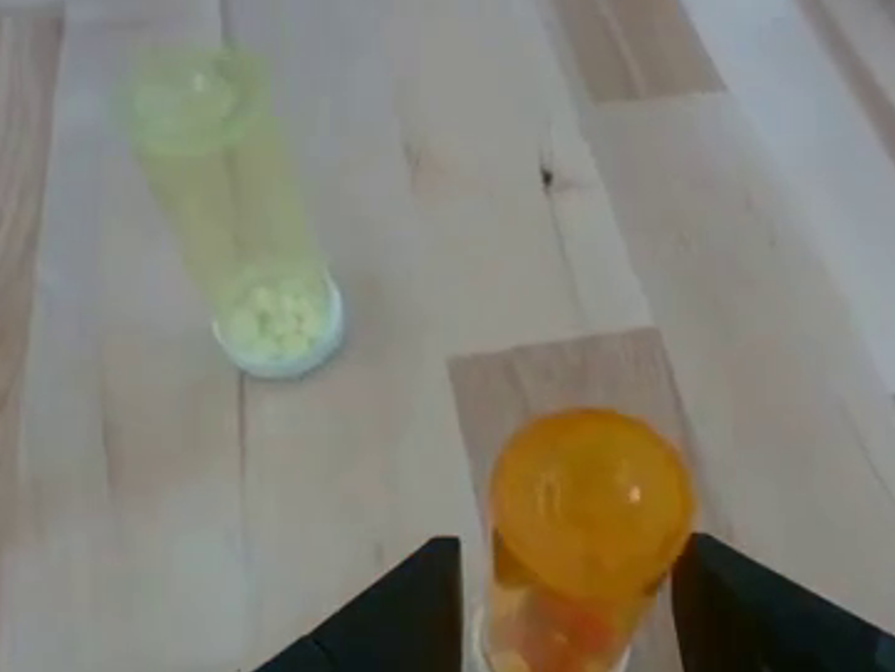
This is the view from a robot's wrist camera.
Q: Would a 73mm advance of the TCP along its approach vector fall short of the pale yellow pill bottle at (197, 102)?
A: no
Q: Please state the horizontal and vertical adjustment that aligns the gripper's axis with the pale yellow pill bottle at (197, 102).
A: You'd move 0.06m to the left and 0.06m up.
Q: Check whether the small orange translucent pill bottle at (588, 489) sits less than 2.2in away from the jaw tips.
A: yes
